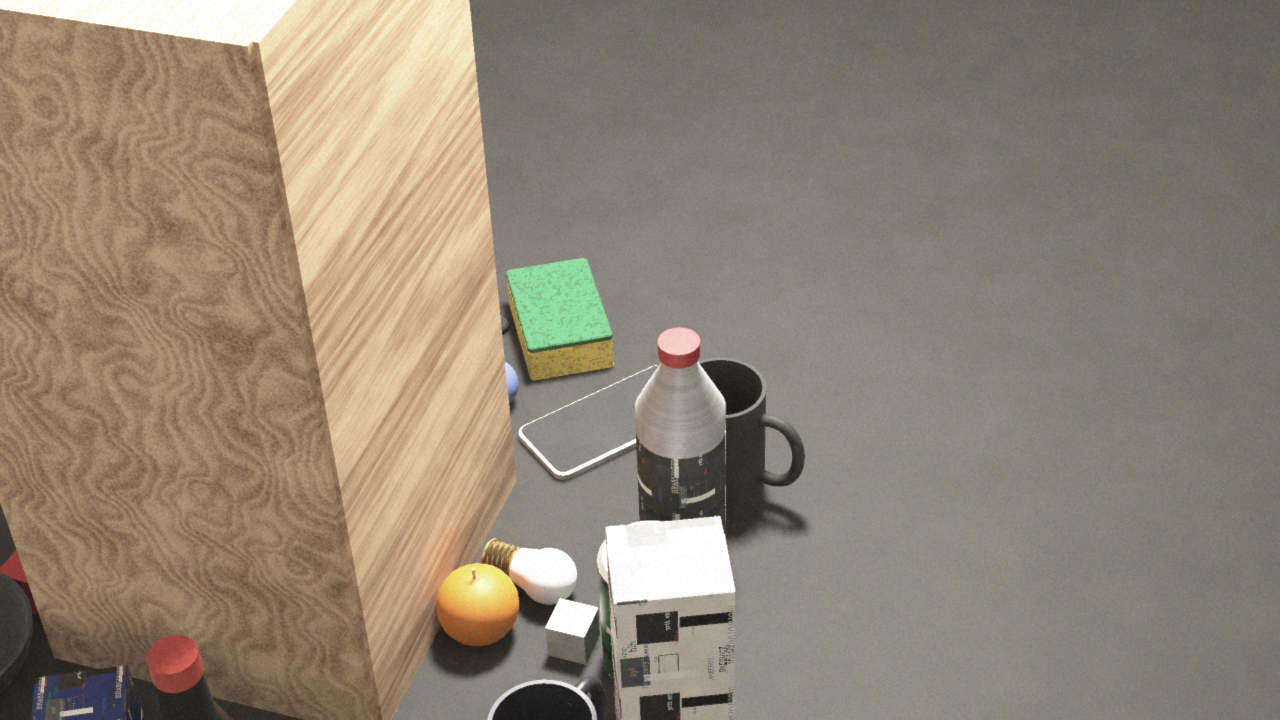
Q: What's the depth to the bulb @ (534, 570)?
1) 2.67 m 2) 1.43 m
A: 2
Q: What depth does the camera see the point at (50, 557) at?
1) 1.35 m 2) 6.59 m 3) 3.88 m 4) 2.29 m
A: 1
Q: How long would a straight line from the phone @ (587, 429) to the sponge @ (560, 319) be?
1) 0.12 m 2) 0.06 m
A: 1
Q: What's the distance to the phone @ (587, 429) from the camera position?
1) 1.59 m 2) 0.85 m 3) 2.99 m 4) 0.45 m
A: 1
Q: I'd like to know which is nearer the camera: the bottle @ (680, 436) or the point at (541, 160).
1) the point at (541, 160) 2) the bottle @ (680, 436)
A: 2
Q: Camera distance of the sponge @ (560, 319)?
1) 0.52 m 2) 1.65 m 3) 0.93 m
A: 2
